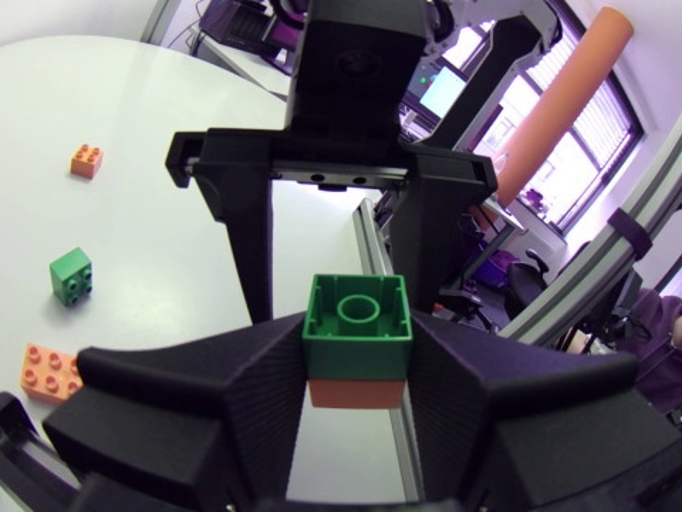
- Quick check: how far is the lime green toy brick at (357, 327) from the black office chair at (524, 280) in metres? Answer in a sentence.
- They're about 1.782 m apart.
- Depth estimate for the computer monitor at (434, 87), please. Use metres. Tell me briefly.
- Maybe 1.736 m.
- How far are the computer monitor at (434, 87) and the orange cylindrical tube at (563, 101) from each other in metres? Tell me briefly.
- Close to 1.031 m.
